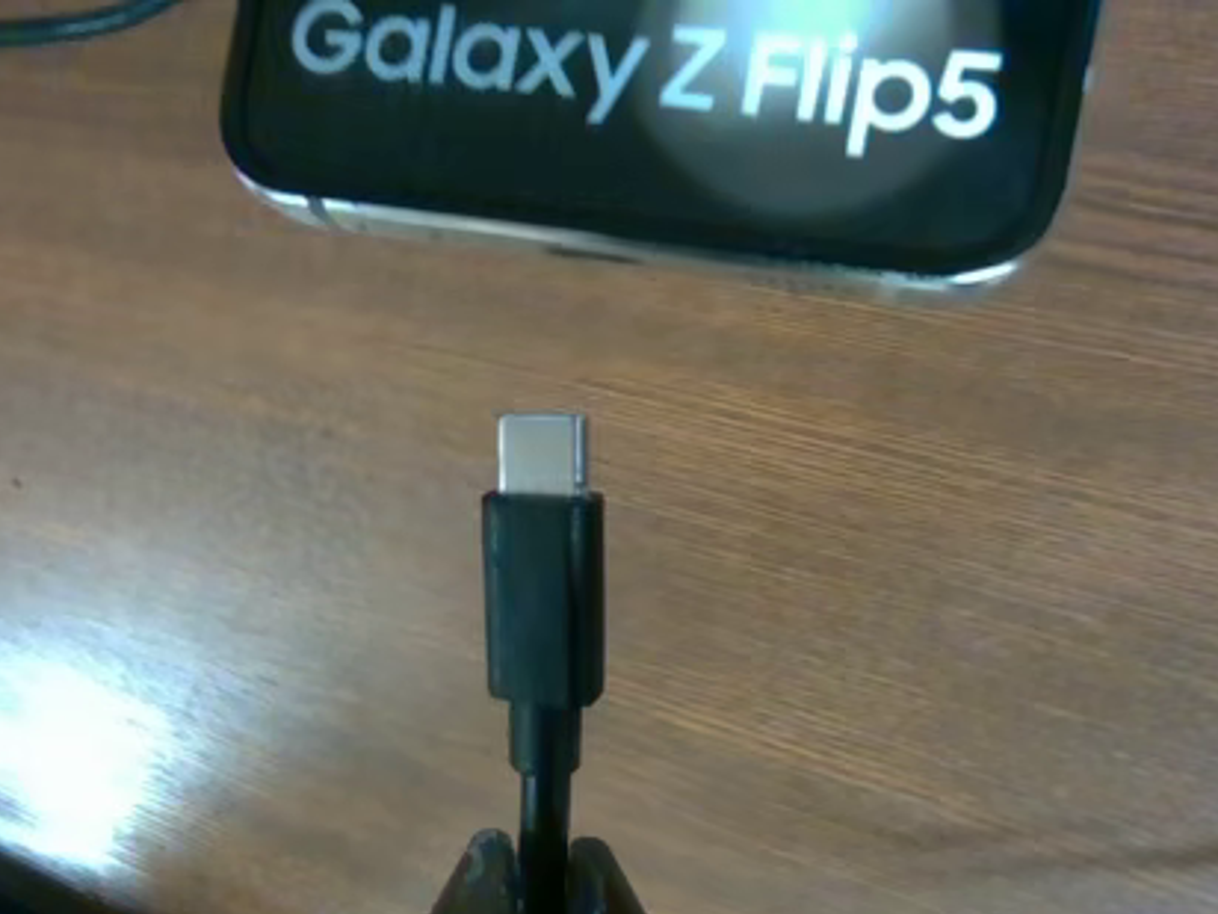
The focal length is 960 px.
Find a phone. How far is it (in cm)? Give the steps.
Position in the image: (787, 134)
Endpoints: (226, 144), (1074, 144)
Apparent size = 1074 − 226 = 848 px
Actual size ≈ 6.9 cm
Depth = focal length × actual size / apparent size = 960 × 6.9 / 848 = 7.8 cm
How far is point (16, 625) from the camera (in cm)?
40.8
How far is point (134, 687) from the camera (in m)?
0.39
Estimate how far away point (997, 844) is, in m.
0.29
